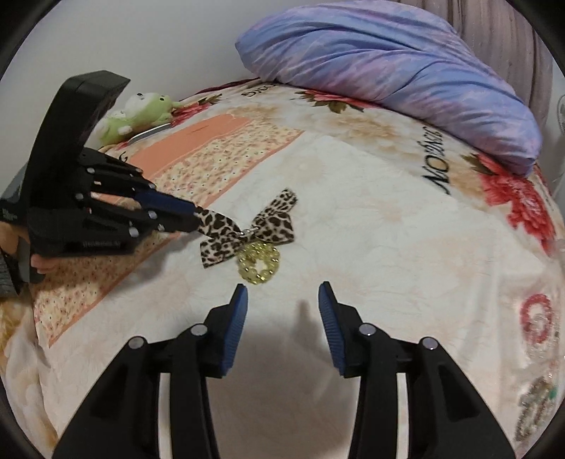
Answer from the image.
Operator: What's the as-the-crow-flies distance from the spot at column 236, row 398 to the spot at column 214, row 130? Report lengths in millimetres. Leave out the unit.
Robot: 362
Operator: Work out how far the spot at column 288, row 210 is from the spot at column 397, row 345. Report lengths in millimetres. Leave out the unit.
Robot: 158
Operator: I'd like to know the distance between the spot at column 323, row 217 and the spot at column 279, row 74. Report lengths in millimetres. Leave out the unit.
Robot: 491
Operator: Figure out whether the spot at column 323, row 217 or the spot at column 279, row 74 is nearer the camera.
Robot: spot at column 323, row 217
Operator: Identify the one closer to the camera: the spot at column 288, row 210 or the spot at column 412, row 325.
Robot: spot at column 412, row 325
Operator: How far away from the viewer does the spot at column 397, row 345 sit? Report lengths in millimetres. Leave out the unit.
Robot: 71
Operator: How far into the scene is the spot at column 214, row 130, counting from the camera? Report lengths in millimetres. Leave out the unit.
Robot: 319
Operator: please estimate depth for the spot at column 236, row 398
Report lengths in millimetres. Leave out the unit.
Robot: 112
